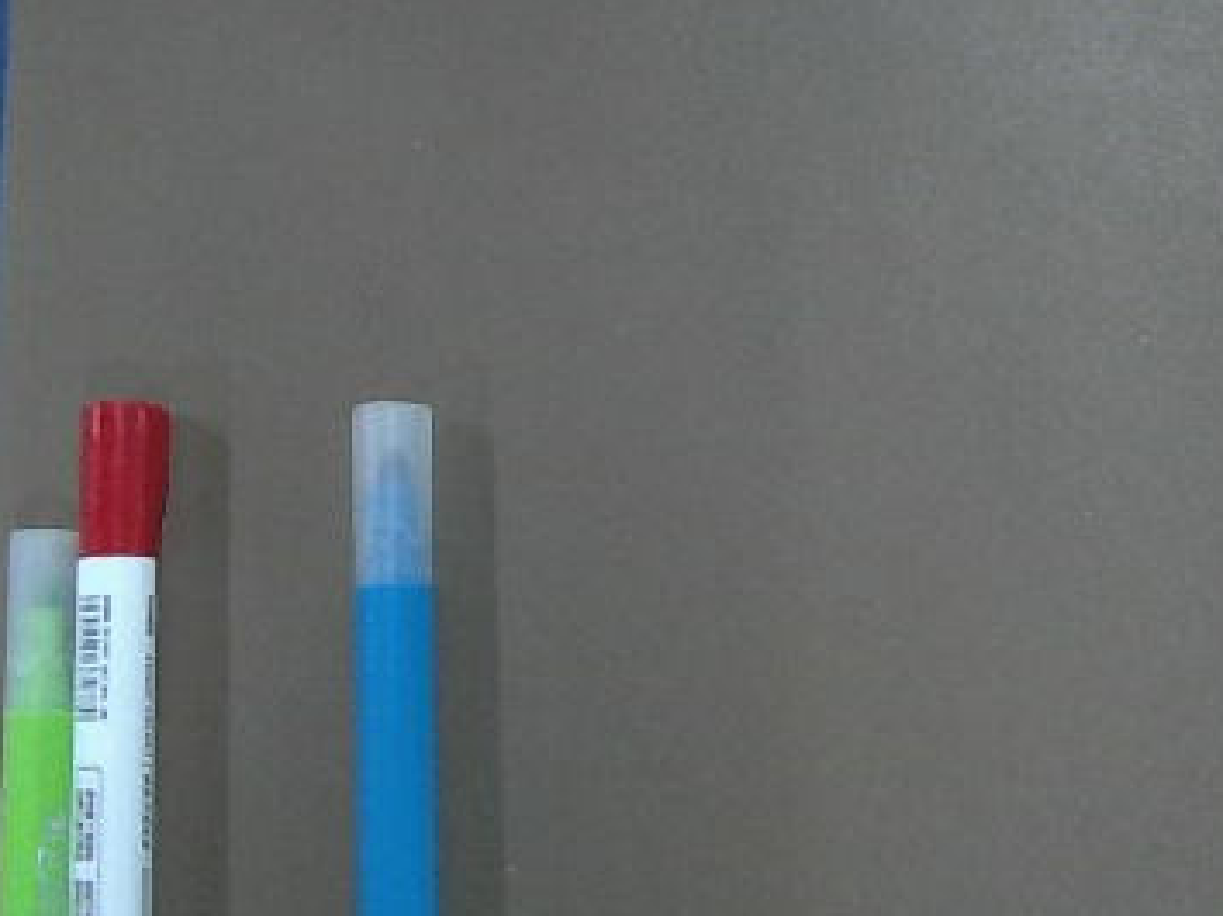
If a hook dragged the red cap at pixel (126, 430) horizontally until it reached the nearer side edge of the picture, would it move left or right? left
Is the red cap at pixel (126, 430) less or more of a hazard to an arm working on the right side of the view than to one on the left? less
